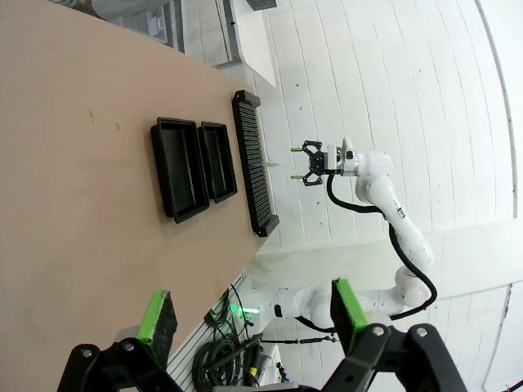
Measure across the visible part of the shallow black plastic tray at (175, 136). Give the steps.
Physical size ≈ 19.0 cm
Opposite edges: (171, 119), (188, 218)
Size in pixels = √((188 - 171)² + (218 - 119)²) = 100 px
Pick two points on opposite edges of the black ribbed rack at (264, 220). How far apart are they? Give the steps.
Physical size ≈ 47.9 cm
Opposite edges: (244, 90), (266, 236)
Size in pixels = √((266 - 244)² + (236 - 90)²) = 148 px
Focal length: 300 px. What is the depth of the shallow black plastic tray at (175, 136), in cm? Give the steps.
Depth = focal length · physical size / size in pixels = 300 · 19.0 / 100 = 57.0 cm
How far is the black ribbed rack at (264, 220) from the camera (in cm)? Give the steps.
Depth = focal length · physical size / size in pixels = 300 · 47.9 / 148 = 97.1 cm
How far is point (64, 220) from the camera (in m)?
0.31
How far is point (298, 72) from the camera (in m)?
1.99
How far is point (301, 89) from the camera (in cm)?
200.8
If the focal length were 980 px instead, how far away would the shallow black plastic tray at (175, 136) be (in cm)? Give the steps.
Depth = focal length · physical size / size in pixels = 980 · 19.0 / 100 = 186.2 cm
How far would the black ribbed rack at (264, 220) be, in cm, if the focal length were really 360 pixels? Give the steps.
Depth = focal length · physical size / size in pixels = 360 · 47.9 / 148 = 116.5 cm
